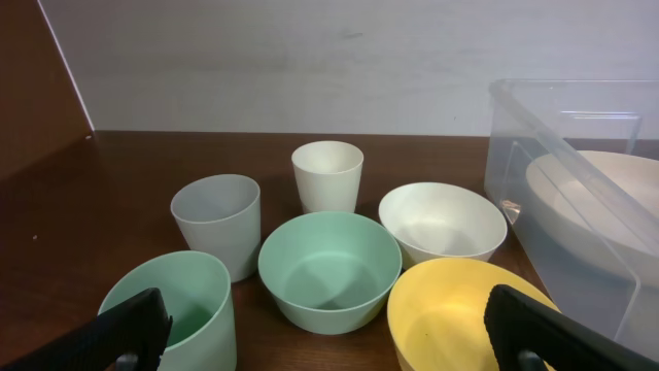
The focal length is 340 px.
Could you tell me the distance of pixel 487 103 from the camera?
573 millimetres

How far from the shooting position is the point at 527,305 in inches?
3.08

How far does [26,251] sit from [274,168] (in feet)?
1.011

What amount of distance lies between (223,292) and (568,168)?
0.251 m

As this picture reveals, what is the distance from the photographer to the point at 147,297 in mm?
86

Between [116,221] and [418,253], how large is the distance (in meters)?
0.362

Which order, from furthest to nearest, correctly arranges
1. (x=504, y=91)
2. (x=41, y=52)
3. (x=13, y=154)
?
(x=41, y=52), (x=13, y=154), (x=504, y=91)

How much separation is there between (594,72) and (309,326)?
0.596 metres

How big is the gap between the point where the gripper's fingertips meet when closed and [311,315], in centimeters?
15.3

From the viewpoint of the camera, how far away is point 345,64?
567 millimetres

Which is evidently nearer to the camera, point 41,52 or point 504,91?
point 504,91

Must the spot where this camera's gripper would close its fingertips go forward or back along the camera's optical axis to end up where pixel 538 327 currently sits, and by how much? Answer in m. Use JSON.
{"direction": "back", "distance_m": 0.022}

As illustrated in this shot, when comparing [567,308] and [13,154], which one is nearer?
[567,308]

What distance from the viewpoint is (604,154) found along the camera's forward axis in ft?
1.304

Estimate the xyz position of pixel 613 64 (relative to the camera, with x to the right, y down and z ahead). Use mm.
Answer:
(446, -193, 523)

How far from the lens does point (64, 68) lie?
2.024ft

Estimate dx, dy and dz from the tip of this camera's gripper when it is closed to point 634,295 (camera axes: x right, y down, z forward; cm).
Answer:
(17.0, 2.7, 8.9)

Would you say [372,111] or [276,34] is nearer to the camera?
[276,34]

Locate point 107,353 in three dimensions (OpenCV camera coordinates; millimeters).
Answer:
(-47, 35, 70)

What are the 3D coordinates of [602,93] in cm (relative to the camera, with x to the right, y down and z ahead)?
(32.1, -11.0, 39.1)

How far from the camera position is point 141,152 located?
1.904 ft

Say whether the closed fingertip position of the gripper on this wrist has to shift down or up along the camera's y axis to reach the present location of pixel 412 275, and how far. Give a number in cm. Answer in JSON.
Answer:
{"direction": "down", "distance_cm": 3.5}

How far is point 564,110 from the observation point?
40.6 centimetres

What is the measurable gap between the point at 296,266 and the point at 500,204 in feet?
0.821

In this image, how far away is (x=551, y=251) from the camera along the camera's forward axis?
0.919 ft

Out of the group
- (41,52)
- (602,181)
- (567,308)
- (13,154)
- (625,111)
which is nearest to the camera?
(602,181)

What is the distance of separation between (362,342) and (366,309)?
46 millimetres
